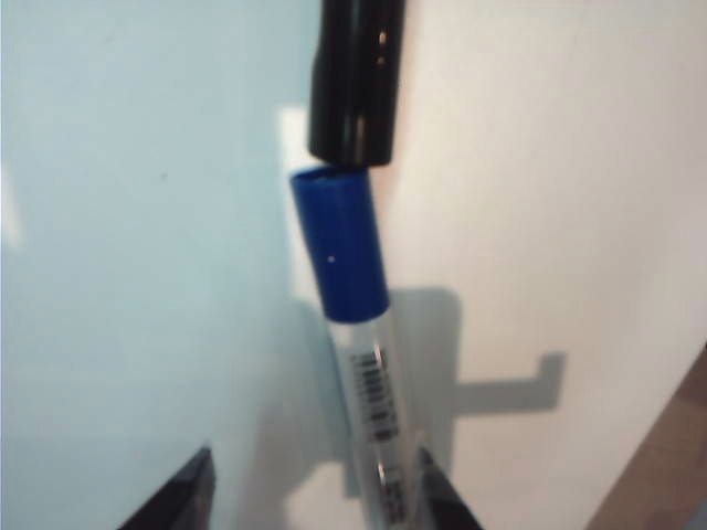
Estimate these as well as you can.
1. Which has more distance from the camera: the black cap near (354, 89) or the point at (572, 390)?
point at (572, 390)
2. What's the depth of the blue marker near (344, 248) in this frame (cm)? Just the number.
10.4
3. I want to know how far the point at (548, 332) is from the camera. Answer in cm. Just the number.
13.0
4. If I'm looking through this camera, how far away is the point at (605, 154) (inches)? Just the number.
4.5
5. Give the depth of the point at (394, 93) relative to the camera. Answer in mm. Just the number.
94
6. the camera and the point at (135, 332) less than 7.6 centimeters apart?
No
